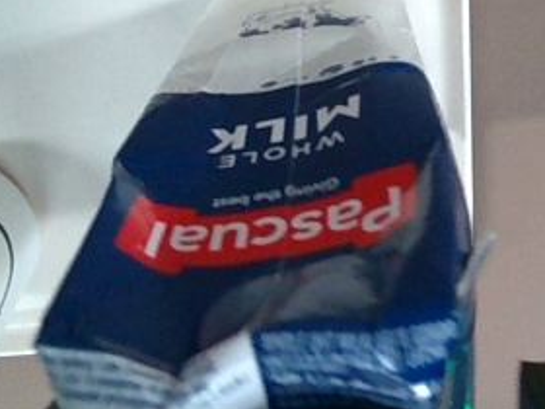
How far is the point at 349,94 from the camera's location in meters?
0.171

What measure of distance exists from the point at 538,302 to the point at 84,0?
0.259m

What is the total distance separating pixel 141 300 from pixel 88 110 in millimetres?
214

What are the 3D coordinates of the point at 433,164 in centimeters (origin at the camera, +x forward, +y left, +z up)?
(14.1, -3.1, 0.8)

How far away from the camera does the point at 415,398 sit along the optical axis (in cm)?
11.2

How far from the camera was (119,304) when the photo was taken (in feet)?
0.411

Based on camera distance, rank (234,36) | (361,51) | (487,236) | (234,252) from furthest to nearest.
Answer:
(487,236) → (234,36) → (361,51) → (234,252)

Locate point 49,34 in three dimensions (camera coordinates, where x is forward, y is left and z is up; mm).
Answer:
(305, 88, 68)

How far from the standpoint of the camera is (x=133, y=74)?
1.025ft

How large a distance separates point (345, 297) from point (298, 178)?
3.7 centimetres

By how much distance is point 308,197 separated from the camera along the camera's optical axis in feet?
0.462

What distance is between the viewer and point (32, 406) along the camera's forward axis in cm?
44.4

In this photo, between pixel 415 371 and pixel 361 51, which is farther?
pixel 361 51

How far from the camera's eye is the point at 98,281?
0.131 m

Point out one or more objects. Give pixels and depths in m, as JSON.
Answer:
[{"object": "milk", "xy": [294, 283], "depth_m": 0.121}]

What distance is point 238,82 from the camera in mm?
187

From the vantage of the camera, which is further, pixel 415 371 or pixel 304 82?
pixel 304 82

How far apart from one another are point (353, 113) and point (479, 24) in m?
0.154
